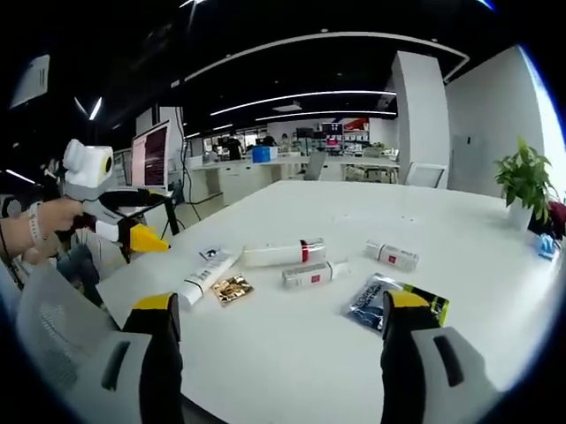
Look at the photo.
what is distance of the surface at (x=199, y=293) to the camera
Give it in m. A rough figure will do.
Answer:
Looks like 0.27 m.
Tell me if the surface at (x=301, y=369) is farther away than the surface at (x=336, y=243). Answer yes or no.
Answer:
No.
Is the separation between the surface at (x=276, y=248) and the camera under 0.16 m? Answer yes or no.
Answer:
No.
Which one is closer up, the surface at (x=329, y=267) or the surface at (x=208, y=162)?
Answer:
The surface at (x=329, y=267) is in front.
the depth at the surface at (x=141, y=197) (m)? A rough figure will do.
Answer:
Approximately 0.23 m.
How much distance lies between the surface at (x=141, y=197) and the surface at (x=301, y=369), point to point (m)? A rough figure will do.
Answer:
Looks like 0.32 m.
